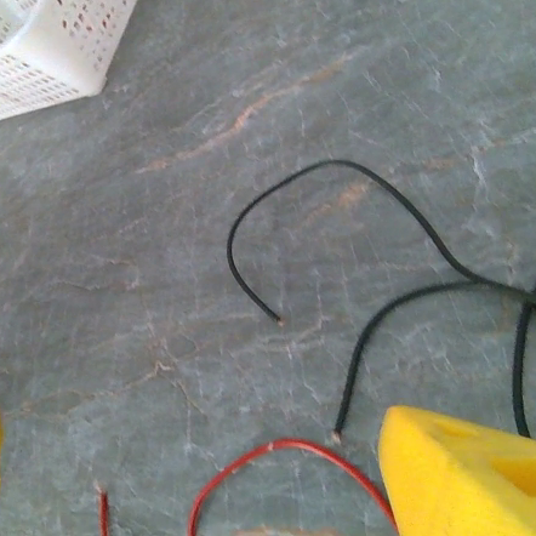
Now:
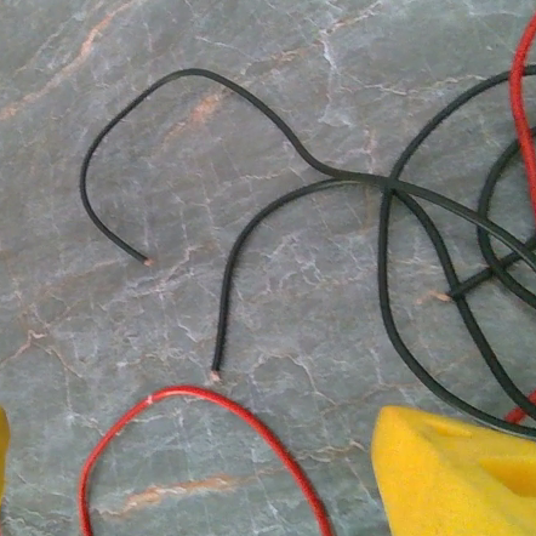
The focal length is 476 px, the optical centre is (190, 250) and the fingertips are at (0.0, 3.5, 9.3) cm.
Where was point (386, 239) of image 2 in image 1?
[523, 347]
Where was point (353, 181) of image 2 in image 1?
[492, 287]
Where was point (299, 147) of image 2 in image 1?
[441, 247]
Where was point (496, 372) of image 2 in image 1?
out of view
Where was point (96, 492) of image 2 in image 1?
[205, 521]
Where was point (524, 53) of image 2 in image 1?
out of view
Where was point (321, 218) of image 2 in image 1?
[456, 315]
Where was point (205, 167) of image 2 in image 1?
[345, 248]
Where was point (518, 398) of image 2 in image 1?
out of view
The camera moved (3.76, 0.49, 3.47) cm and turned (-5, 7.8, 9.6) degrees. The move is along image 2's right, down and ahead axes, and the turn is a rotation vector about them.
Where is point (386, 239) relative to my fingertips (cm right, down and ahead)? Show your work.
Same point in image 1: (523, 347)
Lens distortion: too large to triangulate
Depth by eye ≈ 16.4 cm
Right of the camera = (x − centre x) × depth ÷ focal length = (386 − 190) × 16.4 ÷ 476 = 6.8 cm
Down from the camera = (y − centre y) × depth ÷ focal length = (239 − 250) × 16.4 ÷ 476 = -0.4 cm
From the fingertips = (right, down, depth) − fingertips = (6.8, -0.4, 16.4) − (0.0, 3.5, 9.3) = (6.8, -3.9, 7.1) cm
Is that point where the fingertips would close? no
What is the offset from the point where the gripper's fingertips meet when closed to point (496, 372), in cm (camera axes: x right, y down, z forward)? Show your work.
Same point in image 1: out of view, so can't triangulate
Depth by eye ≈ 13.7 cm
Right of the camera = (x − centre x) × depth ÷ focal length = (496 − 190) × 13.7 ÷ 476 = 8.8 cm
Down from the camera = (y − centre y) × depth ÷ focal length = (372 − 250) × 13.7 ÷ 476 = 3.5 cm
From the fingertips = (right, down, depth) − fingertips = (8.8, 3.5, 13.7) − (0.0, 3.5, 9.3) = (8.8, 0.0, 4.4) cm
Is that point where the fingertips would close? no
